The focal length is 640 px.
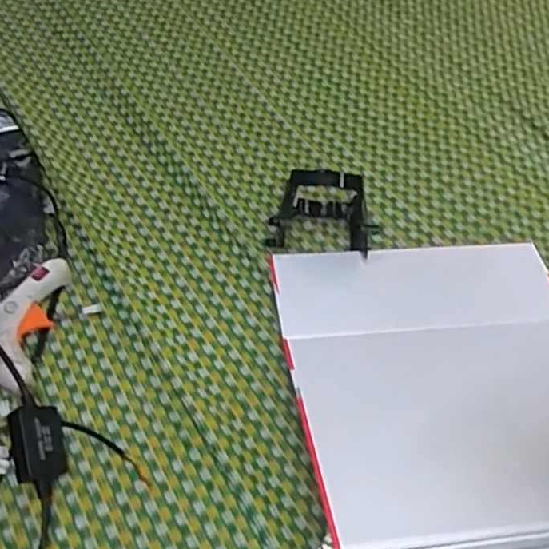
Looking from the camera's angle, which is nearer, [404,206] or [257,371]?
[257,371]

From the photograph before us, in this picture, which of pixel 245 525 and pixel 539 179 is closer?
pixel 245 525

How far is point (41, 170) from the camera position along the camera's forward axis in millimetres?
689

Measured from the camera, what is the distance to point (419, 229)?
27.64 inches

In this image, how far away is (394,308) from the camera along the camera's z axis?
24.28 inches

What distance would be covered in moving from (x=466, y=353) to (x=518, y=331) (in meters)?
0.055

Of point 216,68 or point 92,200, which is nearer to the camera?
point 92,200

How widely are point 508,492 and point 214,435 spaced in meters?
0.242

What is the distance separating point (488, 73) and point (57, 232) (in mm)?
597

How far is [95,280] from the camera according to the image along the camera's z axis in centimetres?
62.8

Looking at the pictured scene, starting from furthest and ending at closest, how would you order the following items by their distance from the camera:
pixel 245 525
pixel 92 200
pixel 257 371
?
1. pixel 92 200
2. pixel 257 371
3. pixel 245 525

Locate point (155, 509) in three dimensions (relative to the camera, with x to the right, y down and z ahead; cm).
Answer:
(-9.6, 18.7, 52.4)

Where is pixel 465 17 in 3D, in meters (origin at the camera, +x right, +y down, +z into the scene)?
(0.279, -0.375, 0.908)

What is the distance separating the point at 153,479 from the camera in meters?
0.536

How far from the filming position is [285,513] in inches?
20.94

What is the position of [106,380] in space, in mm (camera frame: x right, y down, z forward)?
(-151, 95, 578)

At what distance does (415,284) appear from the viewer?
63.4 centimetres

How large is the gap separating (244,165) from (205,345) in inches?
9.11

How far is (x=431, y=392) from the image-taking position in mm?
572

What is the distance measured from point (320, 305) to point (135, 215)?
0.738 feet

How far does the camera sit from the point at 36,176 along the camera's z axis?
2.269 feet

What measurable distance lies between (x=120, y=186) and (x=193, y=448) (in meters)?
0.302

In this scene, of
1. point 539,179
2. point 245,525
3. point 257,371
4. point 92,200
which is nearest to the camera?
point 245,525
